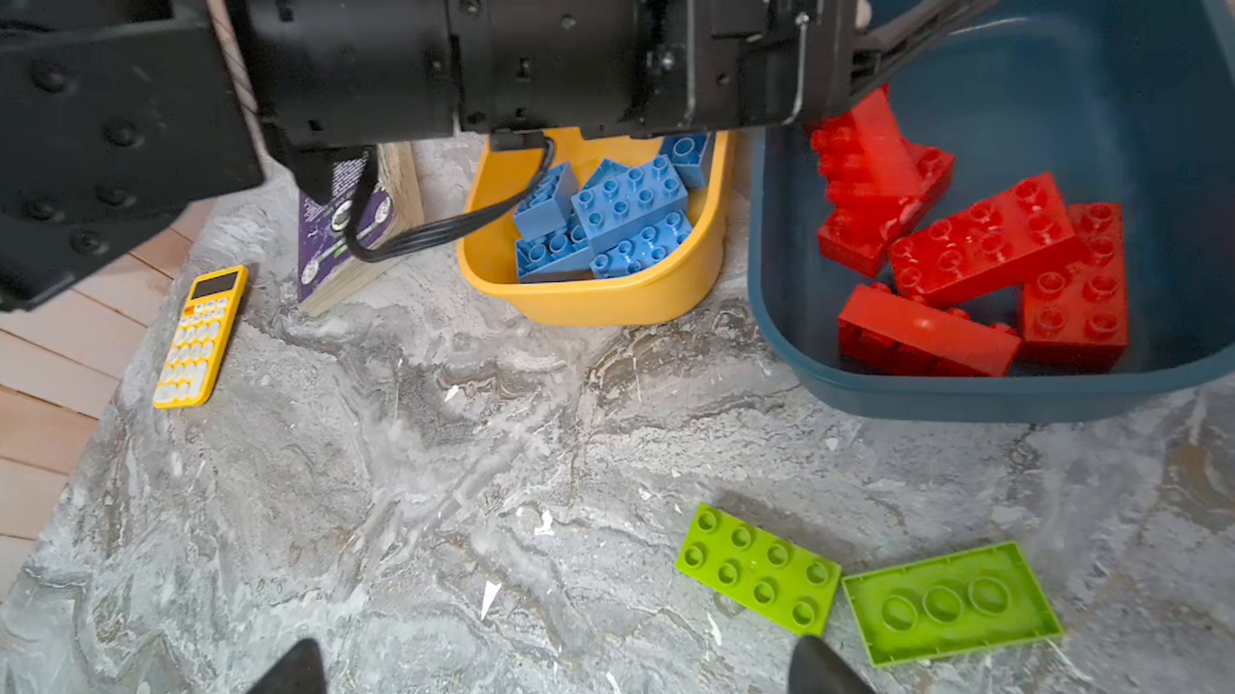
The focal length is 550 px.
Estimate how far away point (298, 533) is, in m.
0.400
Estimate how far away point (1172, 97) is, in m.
0.225
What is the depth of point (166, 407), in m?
0.546
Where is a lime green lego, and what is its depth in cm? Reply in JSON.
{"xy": [738, 559], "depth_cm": 24.5}
